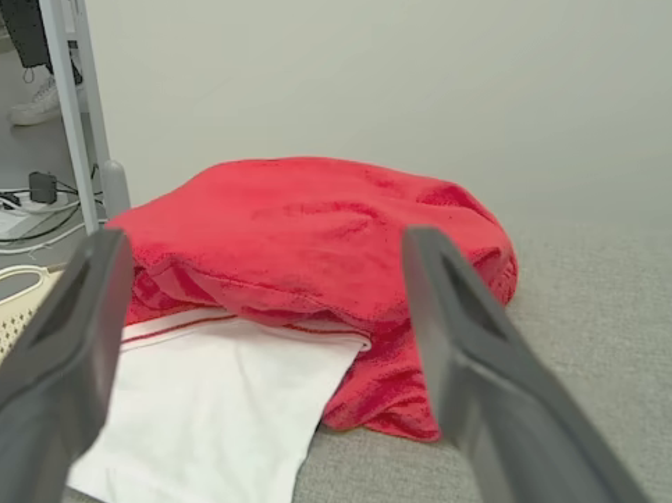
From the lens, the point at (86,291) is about 8.9 centimeters away.
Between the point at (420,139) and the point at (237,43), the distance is 27.0 centimeters.
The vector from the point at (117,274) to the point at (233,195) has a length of 28.3 centimeters.
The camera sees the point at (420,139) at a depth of 85.9 centimeters.
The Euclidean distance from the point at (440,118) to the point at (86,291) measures 78.6 centimeters.
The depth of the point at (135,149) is 99.1 centimeters.
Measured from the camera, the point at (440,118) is 83.9 centimeters away.
